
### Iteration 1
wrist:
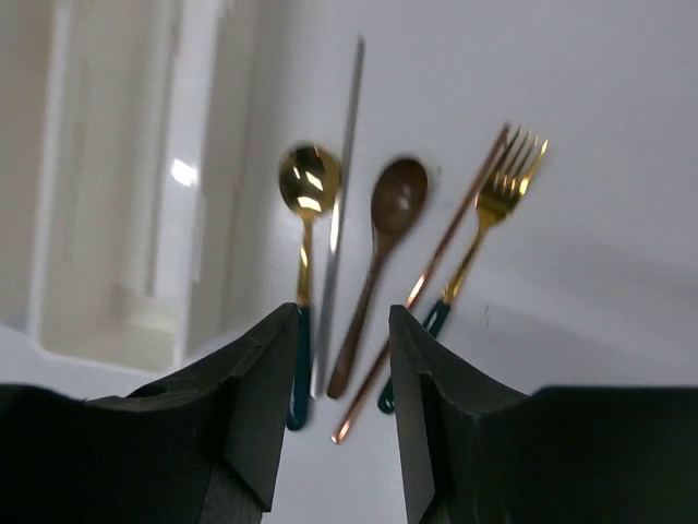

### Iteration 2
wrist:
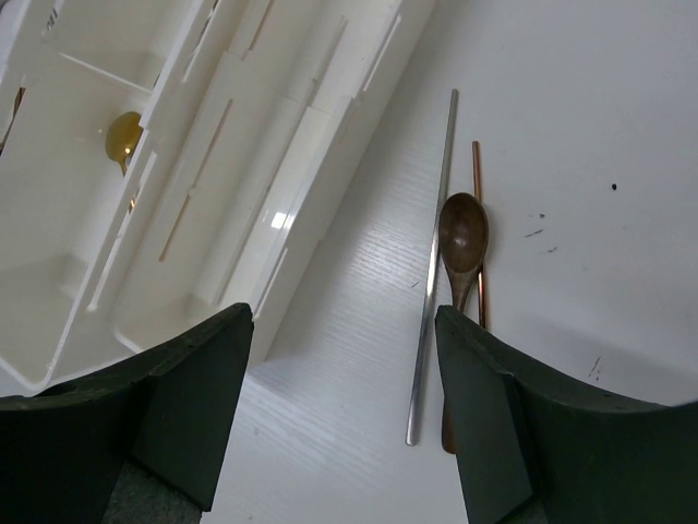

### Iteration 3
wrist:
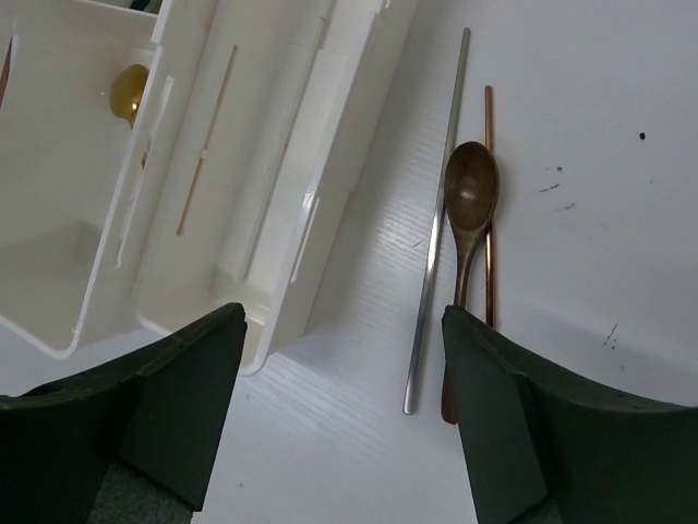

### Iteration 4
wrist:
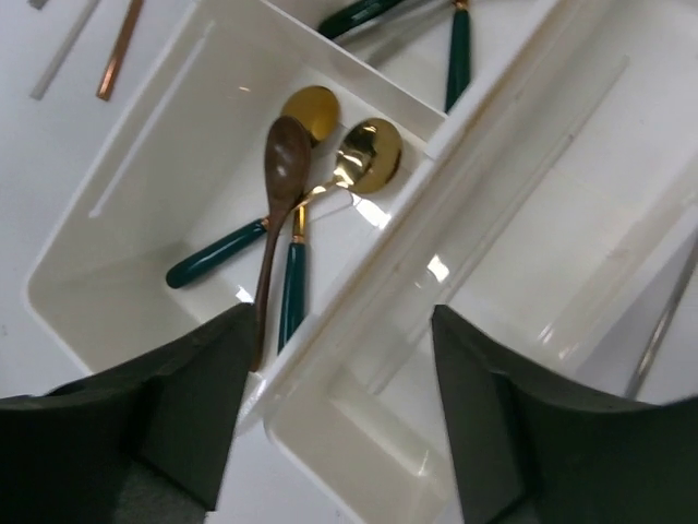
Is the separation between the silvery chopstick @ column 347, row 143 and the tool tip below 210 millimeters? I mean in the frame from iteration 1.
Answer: Yes.
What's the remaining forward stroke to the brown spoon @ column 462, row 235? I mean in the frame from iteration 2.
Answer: Roughly 97 millimeters ahead of the tips.
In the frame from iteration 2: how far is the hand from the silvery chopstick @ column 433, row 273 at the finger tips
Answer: That's about 142 millimeters.
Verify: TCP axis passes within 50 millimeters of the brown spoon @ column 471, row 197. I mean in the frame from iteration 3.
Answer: No.
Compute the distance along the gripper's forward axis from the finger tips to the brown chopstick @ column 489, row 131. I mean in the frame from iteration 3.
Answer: 136 millimeters in the pointing direction.
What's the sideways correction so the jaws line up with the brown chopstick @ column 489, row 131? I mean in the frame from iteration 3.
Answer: Maybe 81 millimeters right.
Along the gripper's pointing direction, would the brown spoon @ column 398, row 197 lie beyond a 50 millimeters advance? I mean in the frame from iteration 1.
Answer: Yes.
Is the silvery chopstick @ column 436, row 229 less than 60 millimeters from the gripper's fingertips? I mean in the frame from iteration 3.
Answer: No.
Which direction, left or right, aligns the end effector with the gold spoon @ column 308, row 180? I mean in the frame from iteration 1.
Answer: left
